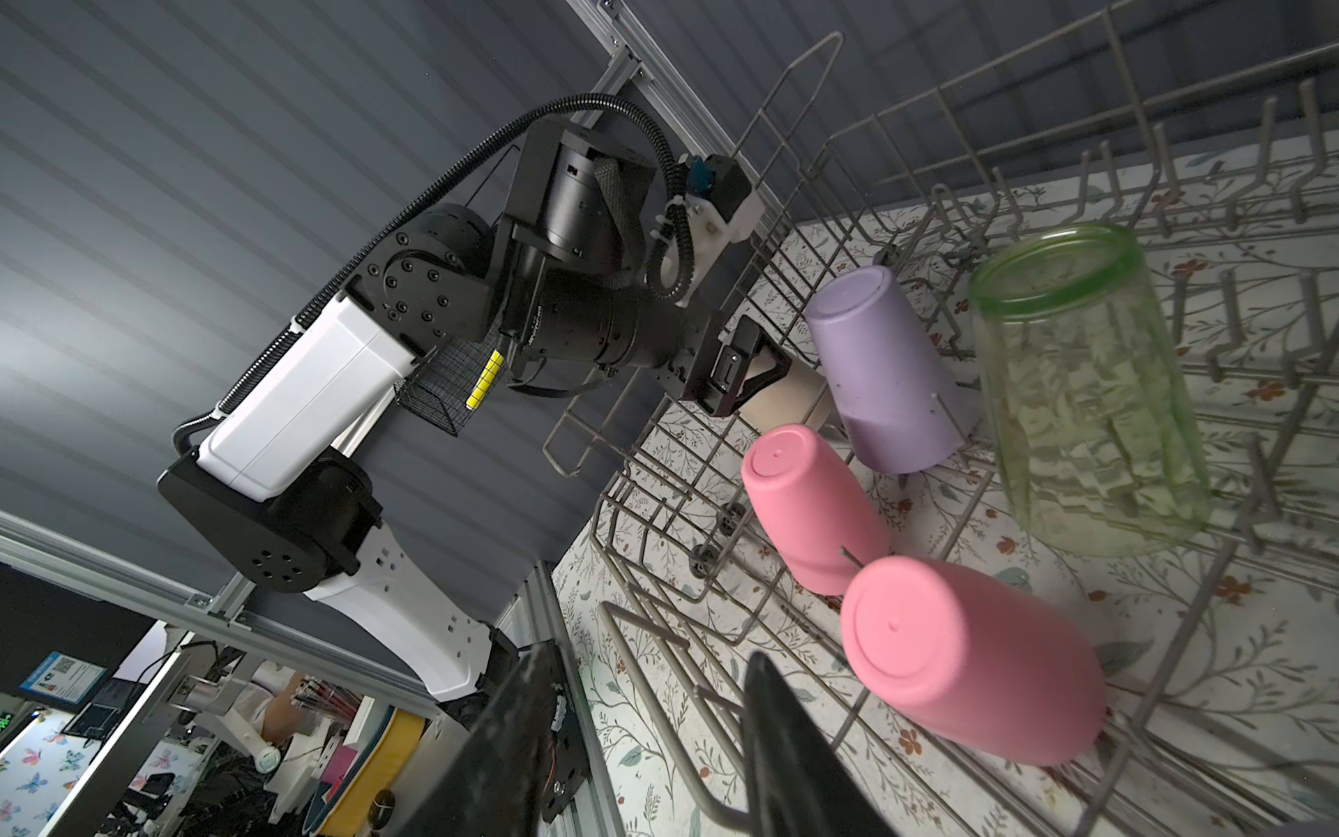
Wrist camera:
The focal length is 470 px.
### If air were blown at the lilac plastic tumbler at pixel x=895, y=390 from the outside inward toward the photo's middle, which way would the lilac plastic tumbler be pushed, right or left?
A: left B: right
A

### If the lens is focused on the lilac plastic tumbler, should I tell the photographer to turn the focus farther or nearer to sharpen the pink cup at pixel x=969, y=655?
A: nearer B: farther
A

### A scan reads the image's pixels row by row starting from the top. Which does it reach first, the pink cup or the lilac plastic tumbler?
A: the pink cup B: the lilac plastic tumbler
B

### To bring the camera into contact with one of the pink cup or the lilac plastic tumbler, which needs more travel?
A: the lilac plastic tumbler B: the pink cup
A

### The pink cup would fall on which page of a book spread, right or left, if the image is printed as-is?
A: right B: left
A

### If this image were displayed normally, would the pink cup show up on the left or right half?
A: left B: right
B

